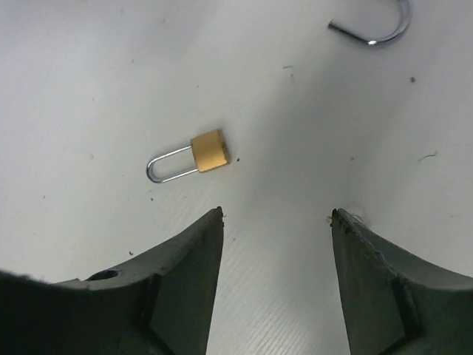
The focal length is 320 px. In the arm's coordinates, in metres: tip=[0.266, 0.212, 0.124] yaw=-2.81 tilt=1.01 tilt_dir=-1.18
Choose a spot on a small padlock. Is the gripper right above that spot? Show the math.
Small padlock: pixel (208, 147)
Going straight down, the gripper lands at: (292, 215)
Offset right in the image ≈ -0.067 m
Offset up in the image ≈ 0.056 m
Image right, in the arm's axes = (cos(yaw), sin(yaw)) = (cos(-2.81), sin(-2.81)) = (-0.946, -0.326)
Image up, in the arm's axes = (-sin(yaw), cos(yaw)) = (0.326, -0.946)
Move = offset right × image right + offset up × image up = -0.067 × (-0.946, -0.326) + 0.056 × (0.326, -0.946) = (0.082, -0.031) m
Target = tip + move = (0.266, 0.212) + (0.082, -0.031) = (0.348, 0.181) m
Length of the move = √(0.082² + (-0.031)²) = 0.088 m
Lined up (within 0.02 m)? 0.088 ≥ 0.02, so no
